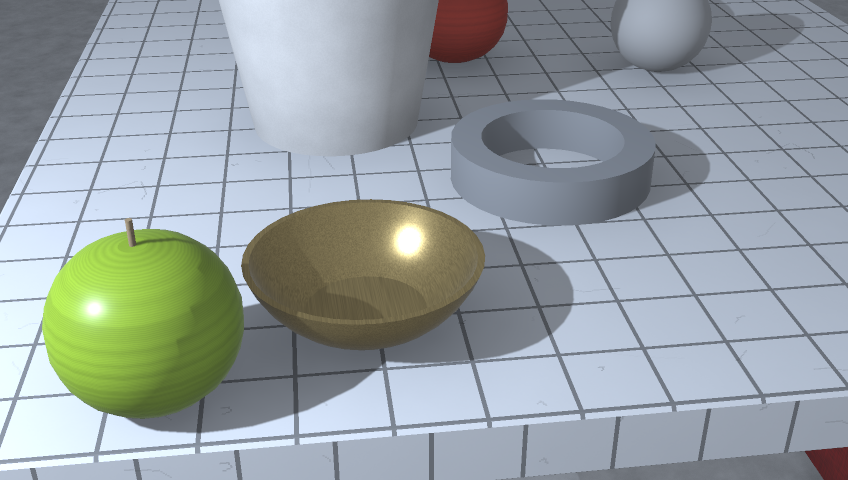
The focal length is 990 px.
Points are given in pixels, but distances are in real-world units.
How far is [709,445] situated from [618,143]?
204mm

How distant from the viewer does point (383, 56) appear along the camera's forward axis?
535 mm

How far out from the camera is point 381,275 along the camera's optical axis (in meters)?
0.45

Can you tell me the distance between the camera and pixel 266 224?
19.53 inches

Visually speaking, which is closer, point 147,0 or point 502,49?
point 502,49

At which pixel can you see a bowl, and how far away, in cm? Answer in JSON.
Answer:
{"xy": [363, 271], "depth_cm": 44.7}

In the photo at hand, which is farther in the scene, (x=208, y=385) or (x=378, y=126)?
(x=378, y=126)

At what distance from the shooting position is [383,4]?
516mm

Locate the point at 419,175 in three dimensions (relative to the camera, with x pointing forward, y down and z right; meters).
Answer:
(0.544, -0.035, -0.002)

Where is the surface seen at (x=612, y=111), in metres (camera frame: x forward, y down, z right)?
(0.560, -0.073, 0.106)

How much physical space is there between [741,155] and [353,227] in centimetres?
24.6

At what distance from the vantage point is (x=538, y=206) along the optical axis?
1.609ft

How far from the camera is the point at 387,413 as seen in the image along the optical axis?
1.213 feet

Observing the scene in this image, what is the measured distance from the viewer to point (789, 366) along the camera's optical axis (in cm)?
39.4

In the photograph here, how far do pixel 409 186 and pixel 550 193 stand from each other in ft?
0.28

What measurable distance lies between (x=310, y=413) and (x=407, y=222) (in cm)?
11.3

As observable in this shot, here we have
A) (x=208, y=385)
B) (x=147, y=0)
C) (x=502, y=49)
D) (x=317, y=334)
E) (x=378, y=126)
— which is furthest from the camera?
(x=147, y=0)

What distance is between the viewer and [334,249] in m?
0.45
